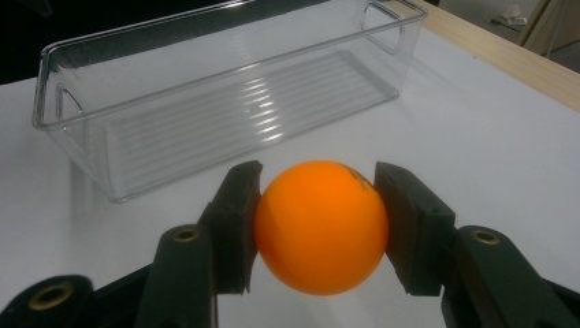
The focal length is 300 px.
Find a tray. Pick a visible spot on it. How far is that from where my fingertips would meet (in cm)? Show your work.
Where the fingertips would meet: pixel (312, 181), depth ≈ 11.2 cm
Tray: pixel (171, 92), depth ≈ 16.7 cm
Ahead = object depth - fingertip depth = 16.7 - 11.2 = 5.5 cm
Right of the fingertips ≈ -7.5 cm
Down from the fingertips ≈ -4.7 cm
Total distance = √(ahead² + right² + down²) = √(5.5² + (-7.5)² + (-4.7)²) = 10.4 cm
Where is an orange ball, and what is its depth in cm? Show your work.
Position in the image: (320, 222)
Edge pixels: (274, 181), (369, 275)
Span in the image = √((369 - 274)² + (275 - 181)²) = 134 px
Real span ≈ 3.7 cm
Depth = focal length × real span / span in the image = 300 × 3.7 / 134 = 8.3 cm
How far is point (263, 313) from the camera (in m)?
0.158
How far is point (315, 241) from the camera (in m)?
0.075
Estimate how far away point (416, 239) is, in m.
0.070
